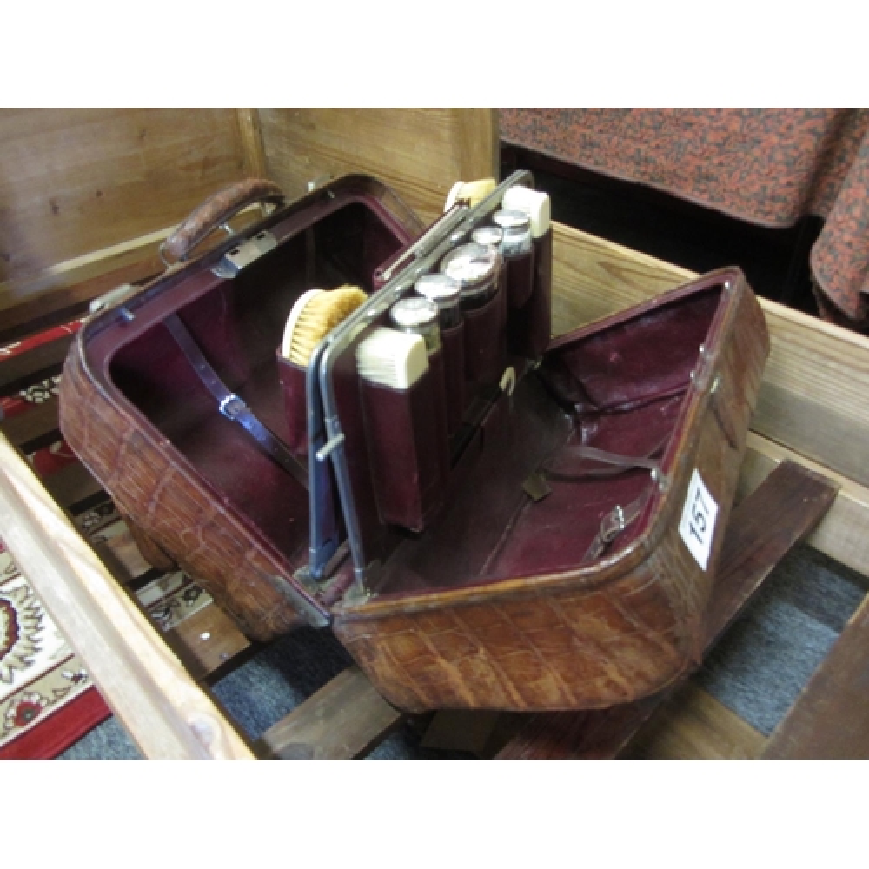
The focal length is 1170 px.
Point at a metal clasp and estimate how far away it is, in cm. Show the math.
Location: (245, 254)
Opposite edges: (214, 273), (273, 237)
Apparent size = sqrt((273 - 214)^2 + (273 - 237)^2) = 69 px
Actual size ≈ 5.5 cm
Distance = focal length * actual size / apparent size = 1170 * 5.5 / 69 = 93.3 cm
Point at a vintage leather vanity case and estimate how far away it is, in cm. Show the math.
Location: (431, 459)
Opposite edges: (72, 355), (718, 532)
Apparent size = sqrt((718 - 72)^2 + (532 - 355)^2) = 670 px
Actual size ≈ 48.5 cm
Distance = focal length * actual size / apparent size = 1170 * 48.5 / 670 = 84.7 cm
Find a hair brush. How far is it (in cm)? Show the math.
Location: (317, 320)
Opposite edges: (282, 353), (351, 285)
Apparent size = sqrt((351 - 282)^2 + (353 - 285)^2) = 97 px
Actual size ≈ 6.3 cm
Distance = focal length * actual size / apparent size = 1170 * 6.3 / 97 = 76.0 cm
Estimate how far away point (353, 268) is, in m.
1.071
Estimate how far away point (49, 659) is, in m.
1.116
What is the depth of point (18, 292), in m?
1.264
